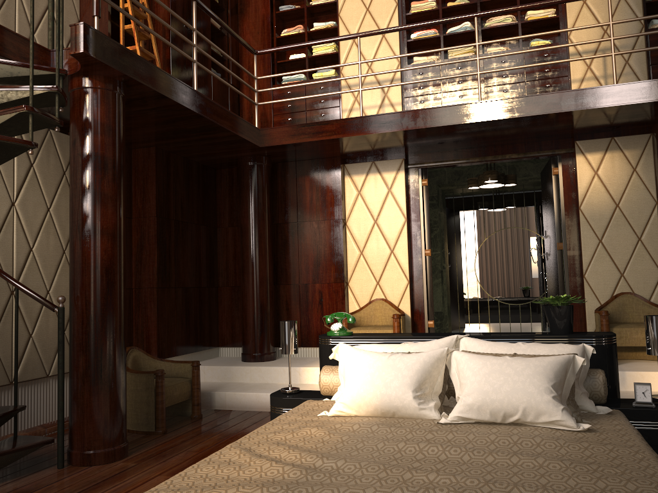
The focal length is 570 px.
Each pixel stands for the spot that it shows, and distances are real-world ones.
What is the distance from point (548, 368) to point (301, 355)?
353cm

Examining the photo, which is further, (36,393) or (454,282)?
(454,282)

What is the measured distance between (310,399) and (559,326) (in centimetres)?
133

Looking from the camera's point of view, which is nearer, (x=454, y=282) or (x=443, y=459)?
(x=443, y=459)

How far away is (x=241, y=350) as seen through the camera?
573 centimetres

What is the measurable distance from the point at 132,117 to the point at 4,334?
1.69 meters

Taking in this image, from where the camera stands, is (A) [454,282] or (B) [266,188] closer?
(B) [266,188]

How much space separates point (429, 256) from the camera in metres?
5.45

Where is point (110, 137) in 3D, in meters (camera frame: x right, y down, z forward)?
(-1.27, -0.63, 3.32)

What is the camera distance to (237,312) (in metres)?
5.74

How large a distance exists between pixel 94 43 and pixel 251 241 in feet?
8.34

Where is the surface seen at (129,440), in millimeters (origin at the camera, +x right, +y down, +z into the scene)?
(-1283, 1246, 3665)

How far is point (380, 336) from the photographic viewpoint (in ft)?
10.2

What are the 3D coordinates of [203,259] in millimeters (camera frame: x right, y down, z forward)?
(-1227, 129, 5568)

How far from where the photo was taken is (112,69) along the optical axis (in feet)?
10.5

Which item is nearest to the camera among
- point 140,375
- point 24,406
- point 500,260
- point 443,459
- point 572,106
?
point 443,459

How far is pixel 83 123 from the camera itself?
327 centimetres

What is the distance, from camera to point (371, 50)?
5.57 meters

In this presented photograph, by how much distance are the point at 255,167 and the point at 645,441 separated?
4.10 metres

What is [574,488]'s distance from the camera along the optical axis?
1.52 metres

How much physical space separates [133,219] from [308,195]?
1.65 metres

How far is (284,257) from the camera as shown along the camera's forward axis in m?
5.62

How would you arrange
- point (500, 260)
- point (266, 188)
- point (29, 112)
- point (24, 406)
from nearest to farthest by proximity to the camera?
point (29, 112), point (24, 406), point (266, 188), point (500, 260)
